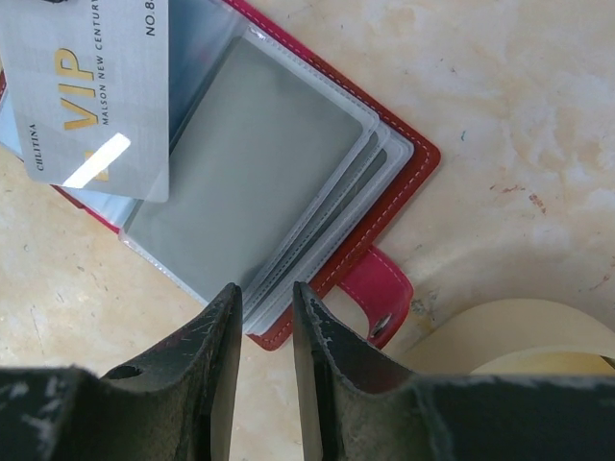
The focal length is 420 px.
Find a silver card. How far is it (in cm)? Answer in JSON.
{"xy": [84, 47], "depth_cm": 12.6}
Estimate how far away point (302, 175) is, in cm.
14.0
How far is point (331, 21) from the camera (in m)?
0.142
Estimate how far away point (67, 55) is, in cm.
12.7
